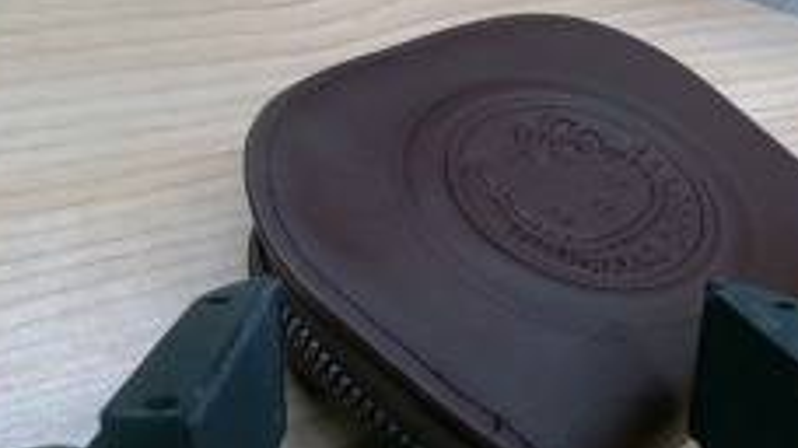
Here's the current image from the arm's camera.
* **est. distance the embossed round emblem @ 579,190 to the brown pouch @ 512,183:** 1.2 cm
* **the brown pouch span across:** 8.4 cm
